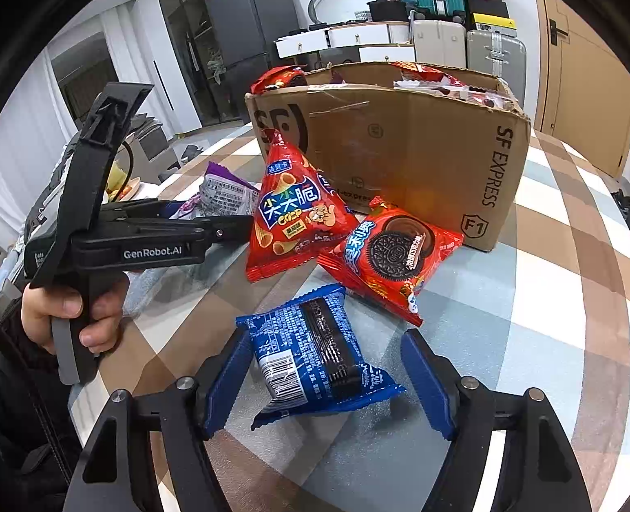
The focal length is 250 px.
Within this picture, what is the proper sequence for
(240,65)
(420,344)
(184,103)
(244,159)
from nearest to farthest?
(420,344), (244,159), (240,65), (184,103)

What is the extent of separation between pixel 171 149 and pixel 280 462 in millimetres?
1967

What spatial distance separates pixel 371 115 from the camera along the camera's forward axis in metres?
0.120

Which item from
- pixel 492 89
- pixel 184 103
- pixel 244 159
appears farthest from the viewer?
pixel 184 103

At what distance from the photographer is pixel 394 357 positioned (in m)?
0.115

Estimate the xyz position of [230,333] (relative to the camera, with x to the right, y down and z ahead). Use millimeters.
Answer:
(-54, 48, 147)

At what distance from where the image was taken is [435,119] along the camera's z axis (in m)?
0.100

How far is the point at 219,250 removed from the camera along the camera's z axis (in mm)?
206

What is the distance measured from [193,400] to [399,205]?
0.513ft

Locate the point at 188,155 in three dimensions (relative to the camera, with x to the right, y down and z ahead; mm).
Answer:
(-1079, -863, 1818)

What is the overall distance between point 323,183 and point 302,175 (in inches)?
0.55

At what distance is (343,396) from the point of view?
90 mm

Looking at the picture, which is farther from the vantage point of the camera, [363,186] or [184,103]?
[184,103]

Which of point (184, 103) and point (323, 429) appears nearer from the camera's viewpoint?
point (323, 429)

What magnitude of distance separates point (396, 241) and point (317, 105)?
0.095 metres

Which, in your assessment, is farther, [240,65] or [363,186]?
[240,65]

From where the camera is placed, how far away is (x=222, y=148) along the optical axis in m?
0.409

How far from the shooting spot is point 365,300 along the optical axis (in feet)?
0.463

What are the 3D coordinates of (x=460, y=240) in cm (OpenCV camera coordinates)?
(8.9, -1.1, 13.6)

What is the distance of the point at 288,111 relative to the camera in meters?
0.150

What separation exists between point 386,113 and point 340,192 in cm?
7.7

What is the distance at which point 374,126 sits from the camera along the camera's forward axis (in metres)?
0.125

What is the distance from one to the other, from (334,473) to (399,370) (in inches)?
2.40
